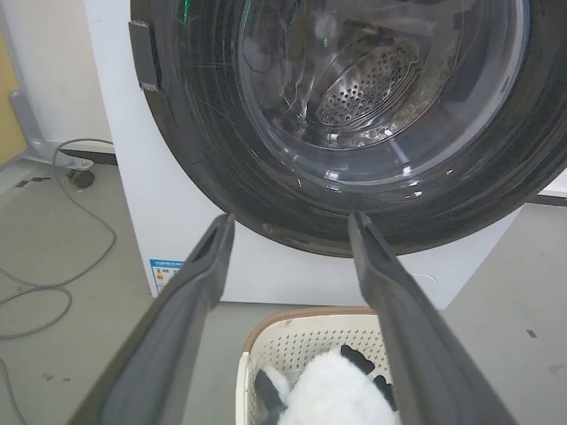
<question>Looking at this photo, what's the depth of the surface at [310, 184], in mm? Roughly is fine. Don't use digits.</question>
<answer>four hundred two millimetres</answer>
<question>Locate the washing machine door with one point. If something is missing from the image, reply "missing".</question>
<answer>[199, 147]</answer>
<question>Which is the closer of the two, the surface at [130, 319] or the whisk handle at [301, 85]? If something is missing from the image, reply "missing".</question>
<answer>missing</answer>
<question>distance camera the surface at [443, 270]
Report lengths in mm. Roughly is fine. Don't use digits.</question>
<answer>five hundred thirty-three millimetres</answer>
